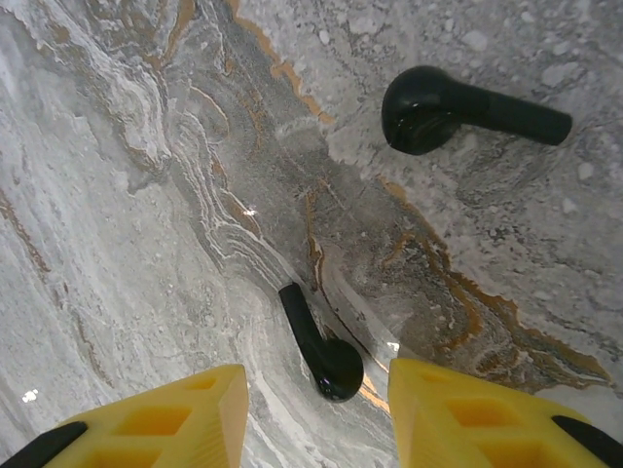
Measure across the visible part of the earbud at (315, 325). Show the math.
Physical span: about 3.2 cm
Opposite edges: (294, 282), (351, 396)
Apparent span = sqrt((351 - 294)^2 + (396 - 282)^2) = 127 px
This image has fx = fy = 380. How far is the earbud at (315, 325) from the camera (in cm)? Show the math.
Depth = focal length * physical span / apparent span = 380 * 3.2 / 127 = 9.6 cm
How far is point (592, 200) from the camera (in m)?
0.070
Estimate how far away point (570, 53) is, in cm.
6.6
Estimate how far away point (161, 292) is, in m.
0.128
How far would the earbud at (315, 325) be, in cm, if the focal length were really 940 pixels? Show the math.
Depth = focal length * physical span / apparent span = 940 * 3.2 / 127 = 23.7 cm
